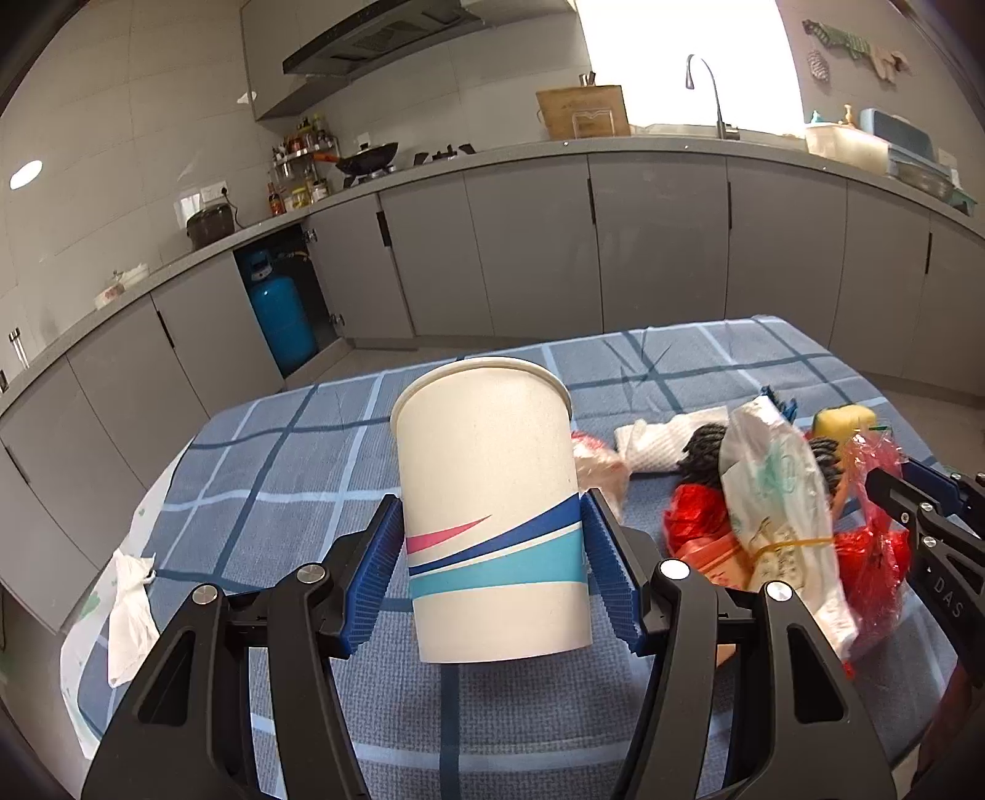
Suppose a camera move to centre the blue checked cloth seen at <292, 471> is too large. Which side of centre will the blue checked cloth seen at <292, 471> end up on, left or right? right
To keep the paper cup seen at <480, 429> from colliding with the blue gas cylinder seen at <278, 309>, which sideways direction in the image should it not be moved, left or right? left
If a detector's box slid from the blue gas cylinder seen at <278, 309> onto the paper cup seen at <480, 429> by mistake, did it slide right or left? right
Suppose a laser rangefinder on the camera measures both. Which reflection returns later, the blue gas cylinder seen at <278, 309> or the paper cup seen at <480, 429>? the blue gas cylinder
